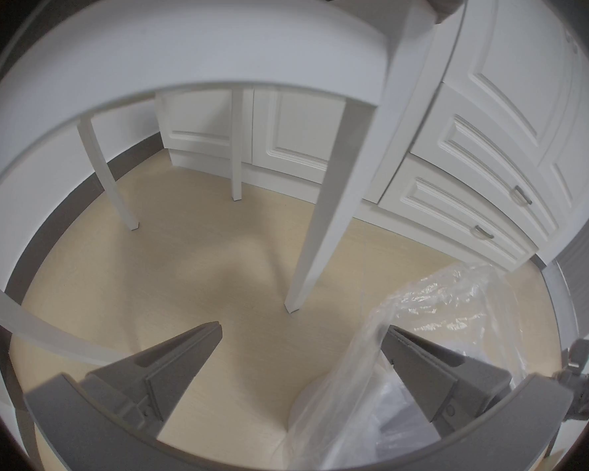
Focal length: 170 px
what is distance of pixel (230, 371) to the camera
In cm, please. 23.8cm
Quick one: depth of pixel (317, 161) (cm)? 44.8cm
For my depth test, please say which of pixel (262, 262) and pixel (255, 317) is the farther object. pixel (262, 262)
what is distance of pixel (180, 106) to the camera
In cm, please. 40.2cm
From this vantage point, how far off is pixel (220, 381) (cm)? 22.3cm
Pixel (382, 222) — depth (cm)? 53.1cm
